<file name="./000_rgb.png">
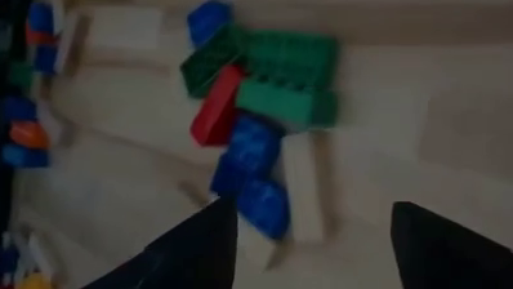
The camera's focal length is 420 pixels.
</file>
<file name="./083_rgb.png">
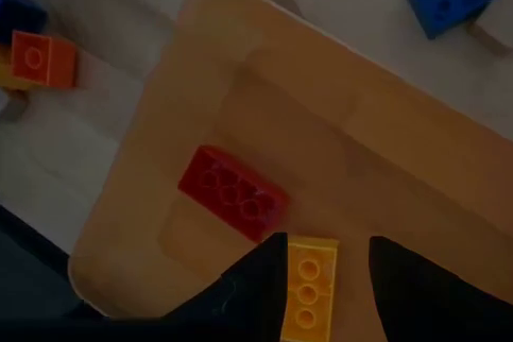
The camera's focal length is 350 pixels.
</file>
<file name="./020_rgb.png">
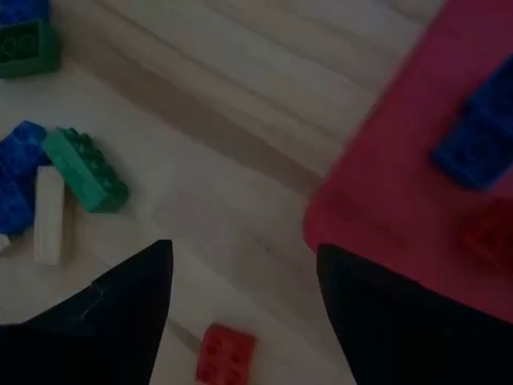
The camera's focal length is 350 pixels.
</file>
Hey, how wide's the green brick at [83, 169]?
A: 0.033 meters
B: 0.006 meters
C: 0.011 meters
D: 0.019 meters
A
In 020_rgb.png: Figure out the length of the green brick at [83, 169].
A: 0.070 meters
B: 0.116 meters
A
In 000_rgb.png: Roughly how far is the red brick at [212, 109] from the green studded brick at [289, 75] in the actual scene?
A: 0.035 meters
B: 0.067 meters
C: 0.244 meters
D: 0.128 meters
B
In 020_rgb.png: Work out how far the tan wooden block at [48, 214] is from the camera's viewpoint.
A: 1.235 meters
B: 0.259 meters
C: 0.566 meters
B
